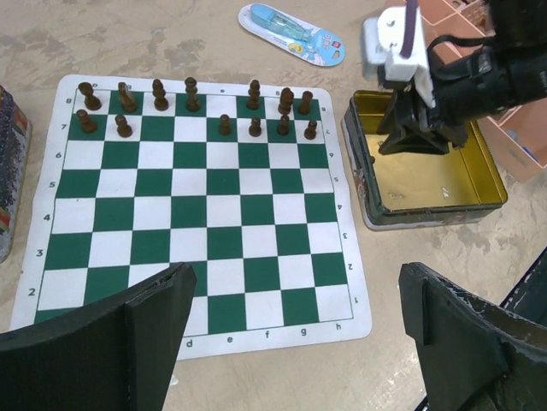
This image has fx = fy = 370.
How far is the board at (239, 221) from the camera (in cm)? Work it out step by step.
Real span ≈ 33.5 cm
Endpoints: (33, 211), (353, 228)
Span in the image = √((353 − 33)² + (228 − 211)²) = 320 px
Distance = focal length × real span / span in the image = 370 × 33.5 / 320 = 38.7 cm
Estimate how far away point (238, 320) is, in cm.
36.2
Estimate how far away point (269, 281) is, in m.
0.386
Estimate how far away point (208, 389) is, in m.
0.333
